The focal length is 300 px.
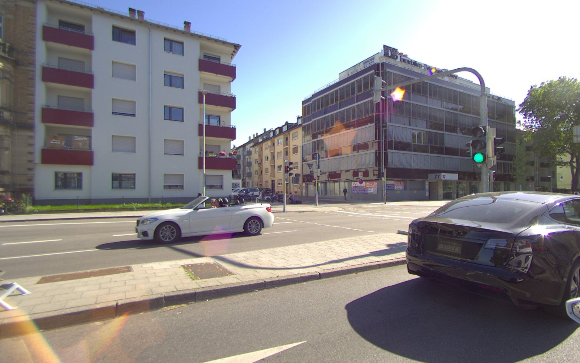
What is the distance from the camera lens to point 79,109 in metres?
22.9

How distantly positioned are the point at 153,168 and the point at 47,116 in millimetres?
7400

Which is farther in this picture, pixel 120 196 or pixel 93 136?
pixel 93 136

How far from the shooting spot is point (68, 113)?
21.2m

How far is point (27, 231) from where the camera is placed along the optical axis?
38.1ft

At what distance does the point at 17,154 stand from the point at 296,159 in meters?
40.2

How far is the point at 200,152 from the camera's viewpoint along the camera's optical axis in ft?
89.4

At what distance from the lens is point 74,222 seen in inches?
560

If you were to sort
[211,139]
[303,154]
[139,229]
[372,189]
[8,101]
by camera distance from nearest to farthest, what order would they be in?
[139,229]
[8,101]
[211,139]
[372,189]
[303,154]

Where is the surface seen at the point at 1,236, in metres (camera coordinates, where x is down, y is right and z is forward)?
(1.78, -10.24, 10.49)

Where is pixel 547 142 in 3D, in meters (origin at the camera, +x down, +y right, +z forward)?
(-6.24, 40.84, 47.61)

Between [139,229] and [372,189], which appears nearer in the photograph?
[139,229]

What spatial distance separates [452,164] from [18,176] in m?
48.8

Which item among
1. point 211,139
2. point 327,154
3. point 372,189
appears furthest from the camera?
point 327,154

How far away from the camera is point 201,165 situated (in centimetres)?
2290

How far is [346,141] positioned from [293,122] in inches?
907

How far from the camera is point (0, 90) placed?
1882 cm

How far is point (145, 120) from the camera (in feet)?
78.1

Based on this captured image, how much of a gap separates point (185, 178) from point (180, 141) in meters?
3.06

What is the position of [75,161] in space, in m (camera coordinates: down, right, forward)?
(-1.51, -15.59, 21.40)

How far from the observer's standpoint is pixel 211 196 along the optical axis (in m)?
26.6

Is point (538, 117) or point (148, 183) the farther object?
point (538, 117)

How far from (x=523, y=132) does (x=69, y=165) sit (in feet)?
206
